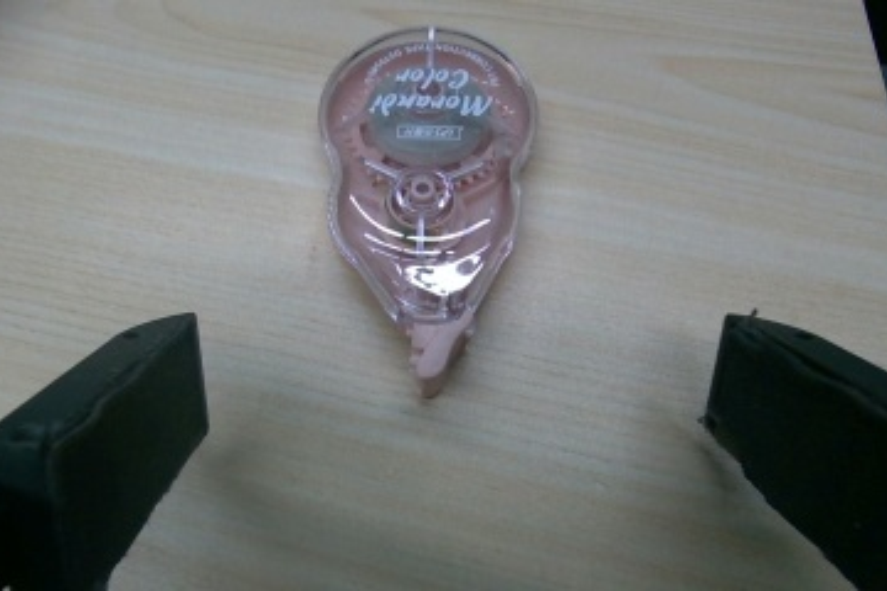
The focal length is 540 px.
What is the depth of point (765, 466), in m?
0.074
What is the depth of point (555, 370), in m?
0.108
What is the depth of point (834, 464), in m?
0.063
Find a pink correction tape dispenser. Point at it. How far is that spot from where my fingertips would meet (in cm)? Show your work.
Where the fingertips would meet: pixel (450, 326), depth ≈ 11.2 cm
Pink correction tape dispenser: pixel (429, 99), depth ≈ 12.1 cm
Forward = object depth - fingertip depth = 12.1 - 11.2 = 0.9 cm
Right of the fingertips ≈ -0.4 cm
Down from the fingertips ≈ -5.1 cm
Distance = √(forward² + right² + down²) = √(0.9² + (-0.4)² + (-5.1)²) = 5.2 cm
